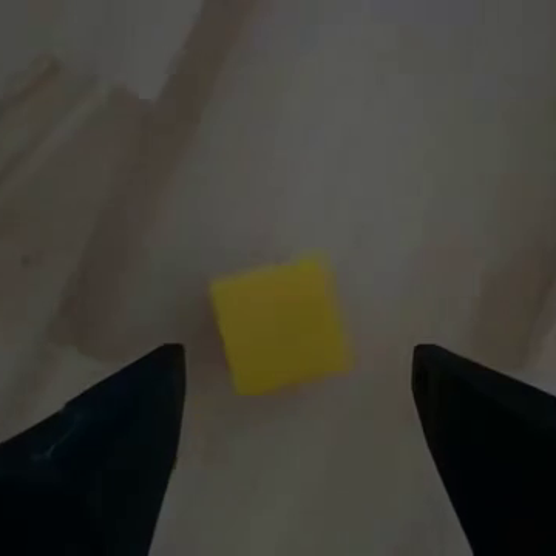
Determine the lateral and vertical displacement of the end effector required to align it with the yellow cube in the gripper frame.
0.004 m left and 0.001 m up

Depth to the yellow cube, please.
0.126 m

